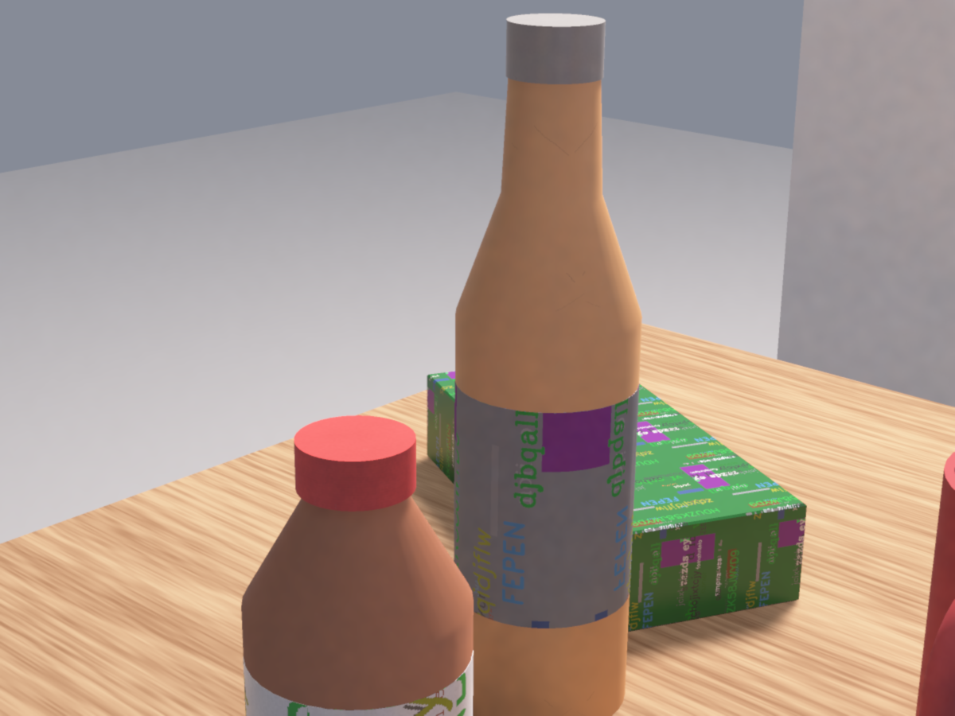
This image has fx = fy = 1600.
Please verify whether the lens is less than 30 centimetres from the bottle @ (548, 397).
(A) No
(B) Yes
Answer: (A) No
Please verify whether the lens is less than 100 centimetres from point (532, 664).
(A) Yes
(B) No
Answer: (A) Yes
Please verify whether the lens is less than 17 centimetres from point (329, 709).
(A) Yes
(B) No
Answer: (B) No
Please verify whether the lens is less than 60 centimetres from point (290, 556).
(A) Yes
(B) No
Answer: (A) Yes
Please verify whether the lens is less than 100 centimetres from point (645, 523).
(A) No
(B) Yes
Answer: (B) Yes
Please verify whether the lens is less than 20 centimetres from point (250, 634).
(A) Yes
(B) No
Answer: (B) No
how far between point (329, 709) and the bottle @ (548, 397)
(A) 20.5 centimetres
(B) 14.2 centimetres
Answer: (B) 14.2 centimetres
